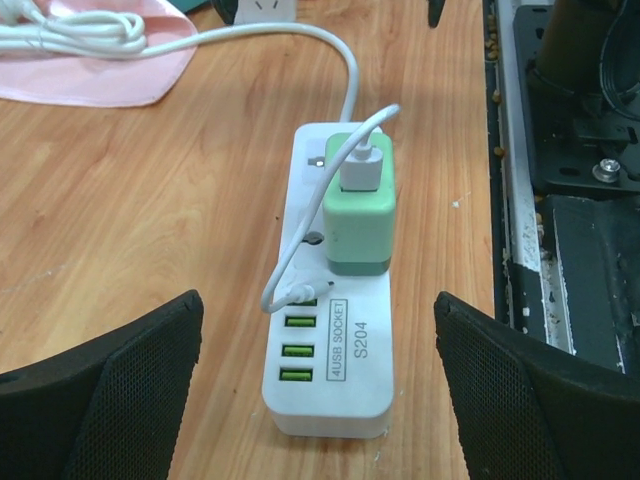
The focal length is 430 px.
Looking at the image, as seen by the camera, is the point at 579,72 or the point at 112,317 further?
the point at 579,72

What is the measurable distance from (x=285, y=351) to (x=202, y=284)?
7.6 cm

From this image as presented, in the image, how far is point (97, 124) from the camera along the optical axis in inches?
12.09

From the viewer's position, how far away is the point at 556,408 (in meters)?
0.072

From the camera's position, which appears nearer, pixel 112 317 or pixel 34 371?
pixel 34 371

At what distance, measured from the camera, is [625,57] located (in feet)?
0.779

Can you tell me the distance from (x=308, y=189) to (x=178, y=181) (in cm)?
9.8

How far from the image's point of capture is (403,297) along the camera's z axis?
0.688 feet

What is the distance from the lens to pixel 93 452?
0.079 m

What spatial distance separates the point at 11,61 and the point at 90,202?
0.190 metres

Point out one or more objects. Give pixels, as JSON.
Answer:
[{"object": "thin white cable", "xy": [281, 267]}]

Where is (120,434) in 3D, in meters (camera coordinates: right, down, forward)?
(-0.042, 0.041, 0.089)

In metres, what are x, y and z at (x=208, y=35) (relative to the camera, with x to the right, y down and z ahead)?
(-0.092, -0.169, 0.356)

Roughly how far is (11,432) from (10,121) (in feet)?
1.112

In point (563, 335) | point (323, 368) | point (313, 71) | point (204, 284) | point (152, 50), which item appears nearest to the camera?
point (323, 368)

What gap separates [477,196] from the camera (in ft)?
0.801

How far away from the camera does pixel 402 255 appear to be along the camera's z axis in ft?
0.734

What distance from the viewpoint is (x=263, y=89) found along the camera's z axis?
0.317 metres
